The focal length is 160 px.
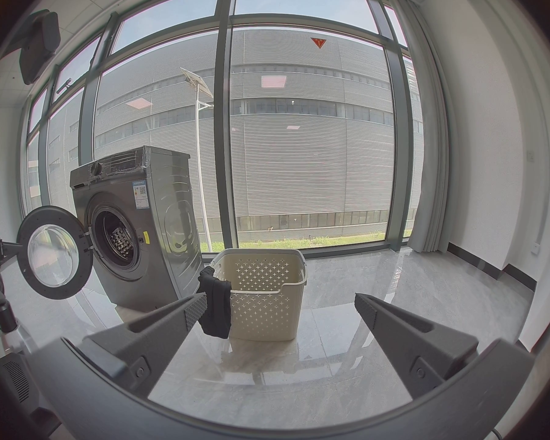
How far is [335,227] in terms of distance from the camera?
1.298 m

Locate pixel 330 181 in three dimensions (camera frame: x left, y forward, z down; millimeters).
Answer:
(-430, 1163, -293)

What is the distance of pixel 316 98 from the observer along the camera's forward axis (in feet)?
3.186

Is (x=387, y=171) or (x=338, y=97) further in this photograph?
(x=387, y=171)

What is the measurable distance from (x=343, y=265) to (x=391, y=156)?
1030mm

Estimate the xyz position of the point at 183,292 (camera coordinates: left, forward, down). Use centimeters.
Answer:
(46.7, 71.1, 37.3)

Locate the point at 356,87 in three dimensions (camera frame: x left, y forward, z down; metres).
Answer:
(-0.663, 0.953, -1.076)

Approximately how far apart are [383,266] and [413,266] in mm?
273

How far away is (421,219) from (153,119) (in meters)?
2.397

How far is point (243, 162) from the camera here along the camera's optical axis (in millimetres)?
1075

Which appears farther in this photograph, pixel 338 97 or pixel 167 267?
pixel 338 97

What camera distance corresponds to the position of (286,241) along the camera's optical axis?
1314mm

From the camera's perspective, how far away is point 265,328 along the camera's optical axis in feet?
1.877

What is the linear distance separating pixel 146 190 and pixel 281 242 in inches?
40.27

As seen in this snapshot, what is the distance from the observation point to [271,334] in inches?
22.98

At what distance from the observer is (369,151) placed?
1115mm

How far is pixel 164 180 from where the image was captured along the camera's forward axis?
60.0cm

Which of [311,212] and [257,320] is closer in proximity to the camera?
[257,320]

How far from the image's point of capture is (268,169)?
110.3 centimetres

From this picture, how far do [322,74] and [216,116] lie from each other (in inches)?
34.29

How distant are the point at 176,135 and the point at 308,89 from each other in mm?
1052
